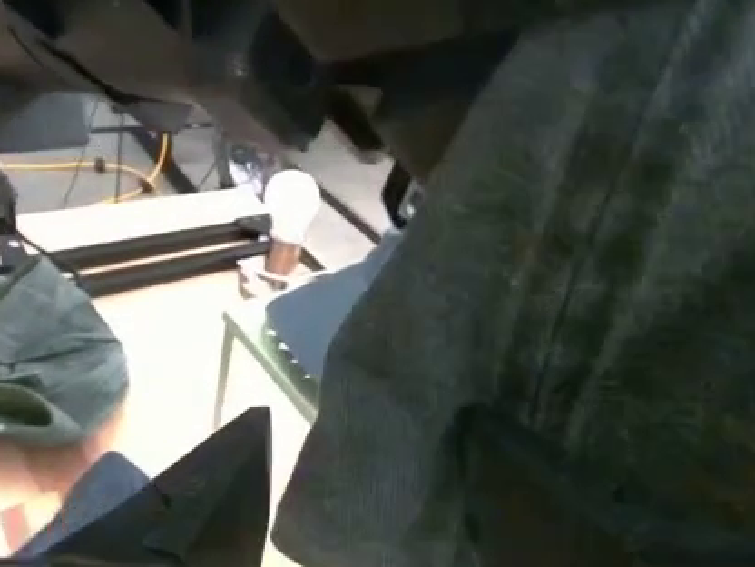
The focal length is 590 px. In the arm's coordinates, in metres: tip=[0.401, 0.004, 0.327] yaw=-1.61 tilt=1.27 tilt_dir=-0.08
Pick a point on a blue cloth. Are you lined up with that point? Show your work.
Blue cloth: at (113, 480)
Spot straight below the gripper: (377, 427)
Error right in the image ≈ -0.124 m
Error up in the image ≈ 0.194 m (as if seen from straight overhead; perspective puts the point's pixel below the landing spot)
Image right, in the arm's axes = (cos(yaw), sin(yaw)) = (cos(-1.61), sin(-1.61)) = (-0.039, -0.999)
Image up, in the arm's axes = (-sin(yaw), cos(yaw)) = (0.999, -0.039)
Move = error right * image right + error up * image up = -0.124 * (-0.039, -0.999) + 0.194 * (0.999, -0.039) = (0.199, 0.116) m
New position = tip + move = (0.401, 0.004) + (0.199, 0.116) = (0.600, 0.120) m
Distance to move = sqrt(0.199^2 + 0.116^2) = 0.230 m
Lined up (within 0.02 m)? 0.230 >= 0.02, so no
